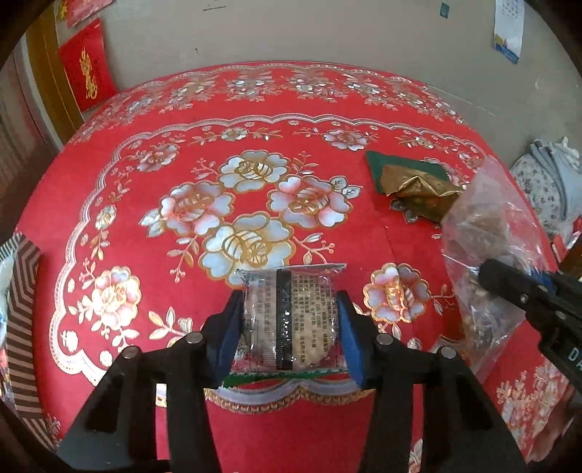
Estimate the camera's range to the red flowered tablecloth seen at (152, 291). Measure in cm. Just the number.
12.5
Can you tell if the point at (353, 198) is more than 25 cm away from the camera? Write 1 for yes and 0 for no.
0
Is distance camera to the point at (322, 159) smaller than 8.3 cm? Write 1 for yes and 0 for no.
0
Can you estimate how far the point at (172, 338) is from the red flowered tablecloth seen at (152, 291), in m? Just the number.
0.035
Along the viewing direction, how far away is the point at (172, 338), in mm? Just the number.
111
